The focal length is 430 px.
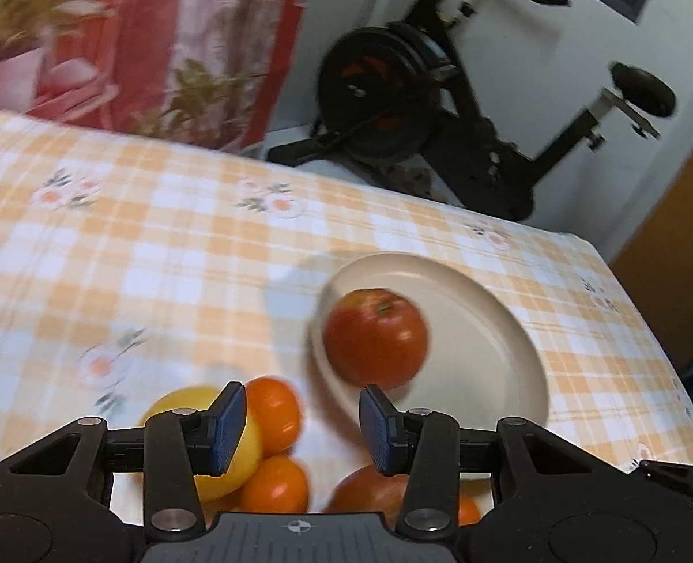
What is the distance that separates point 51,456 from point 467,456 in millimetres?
98

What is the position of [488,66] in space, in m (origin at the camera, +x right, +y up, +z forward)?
(0.519, 0.755, 1.332)

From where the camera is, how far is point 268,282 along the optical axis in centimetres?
32.4

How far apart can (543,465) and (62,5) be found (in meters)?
0.625

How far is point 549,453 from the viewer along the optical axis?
0.271 ft

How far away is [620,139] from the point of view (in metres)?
1.157

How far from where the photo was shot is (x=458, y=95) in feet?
3.897

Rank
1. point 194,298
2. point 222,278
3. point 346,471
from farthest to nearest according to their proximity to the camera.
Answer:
point 222,278 > point 194,298 > point 346,471

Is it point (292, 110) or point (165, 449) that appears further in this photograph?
point (292, 110)

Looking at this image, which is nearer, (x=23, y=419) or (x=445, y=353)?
(x=23, y=419)

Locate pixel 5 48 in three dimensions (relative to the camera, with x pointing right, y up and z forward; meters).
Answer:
(-0.393, 0.285, 0.332)

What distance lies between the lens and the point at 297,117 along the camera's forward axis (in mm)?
1597

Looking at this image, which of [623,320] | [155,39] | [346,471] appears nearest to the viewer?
[346,471]

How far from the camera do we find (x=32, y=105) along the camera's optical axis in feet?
1.381

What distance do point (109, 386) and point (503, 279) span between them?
0.393m

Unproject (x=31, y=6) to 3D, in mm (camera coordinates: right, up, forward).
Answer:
(-361, 337, 328)

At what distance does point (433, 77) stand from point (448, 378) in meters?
1.101

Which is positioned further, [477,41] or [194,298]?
[477,41]

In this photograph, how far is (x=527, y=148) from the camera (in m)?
1.364

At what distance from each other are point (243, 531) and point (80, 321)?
0.784 ft

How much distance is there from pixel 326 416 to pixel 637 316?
0.532 meters

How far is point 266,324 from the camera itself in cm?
29.5

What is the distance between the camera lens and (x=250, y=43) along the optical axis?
2.537 ft
